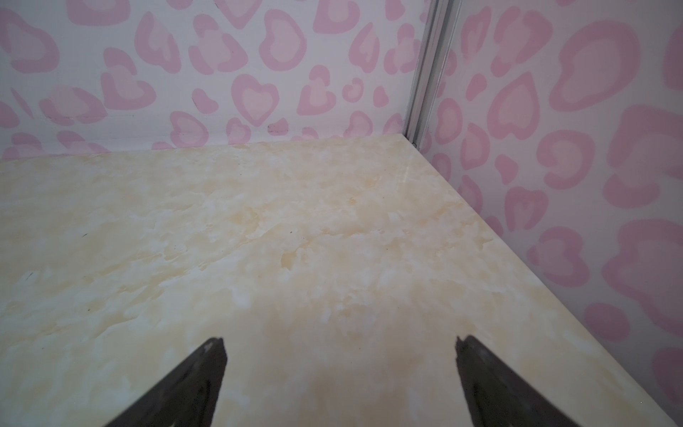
<question>From the camera's point of view, is the point at (550, 118) more than 0.4 meters away? (Y/N)</question>
<answer>N</answer>
<question>At what distance from the camera does the point at (142, 412) appear? I need it in m.</question>
<answer>0.06</answer>
<question>The point at (204, 243) and the point at (135, 305): which is further from the camera?</question>
<answer>point at (204, 243)</answer>
<question>distance from camera to the point at (407, 19)? I need it in m.</question>
<answer>0.38</answer>
